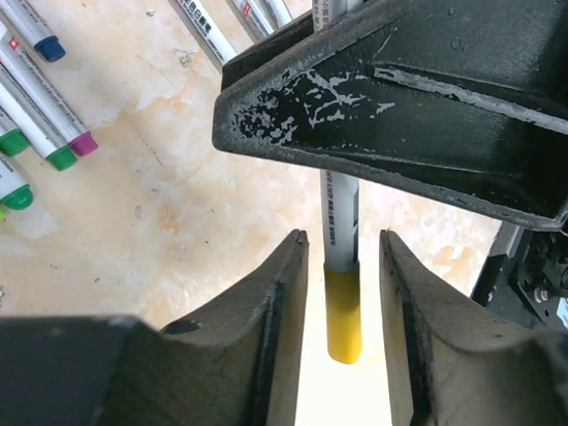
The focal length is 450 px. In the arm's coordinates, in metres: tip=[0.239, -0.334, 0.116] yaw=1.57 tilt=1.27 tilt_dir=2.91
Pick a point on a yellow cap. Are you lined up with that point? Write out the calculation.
Yellow cap: pixel (340, 282)
Going straight down, the gripper lands at: (342, 242)
Offset right in the picture ≈ -0.013 m
Offset up in the picture ≈ -0.016 m
Picture right, in the arm's axes = (cos(yaw), sin(yaw)) = (cos(1.57), sin(1.57)) = (0.001, 1.000)
Picture up, in the arm's axes = (-sin(yaw), cos(yaw)) = (-1.000, 0.001)
Move = offset right · picture right + offset up · picture up = -0.013 · (0.001, 1.000) + (-0.016) · (-1.000, 0.001) = (0.016, -0.013) m
Target = tip + move = (0.239, -0.334) + (0.016, -0.013) = (0.255, -0.347) m
Distance to move = √(0.016² + (-0.013)²) = 0.021 m
Lined up (within 0.02 m)? 0.021 ≥ 0.02, so no
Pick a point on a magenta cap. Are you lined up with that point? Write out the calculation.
Magenta cap: pixel (85, 145)
Going straight down, the gripper lands at: (342, 242)
Offset right in the picture ≈ -0.072 m
Offset up in the picture ≈ 0.048 m
Picture right, in the arm's axes = (cos(yaw), sin(yaw)) = (cos(1.57), sin(1.57)) = (0.001, 1.000)
Picture up, in the arm's axes = (-sin(yaw), cos(yaw)) = (-1.000, 0.001)
Move = offset right · picture right + offset up · picture up = -0.072 · (0.001, 1.000) + 0.048 · (-1.000, 0.001) = (-0.048, -0.072) m
Target = tip + move = (0.239, -0.334) + (-0.048, -0.072) = (0.191, -0.406) m
Distance to move = √((-0.048)² + (-0.072)²) = 0.087 m
Lined up (within 0.02 m)? 0.087 ≥ 0.02, so no
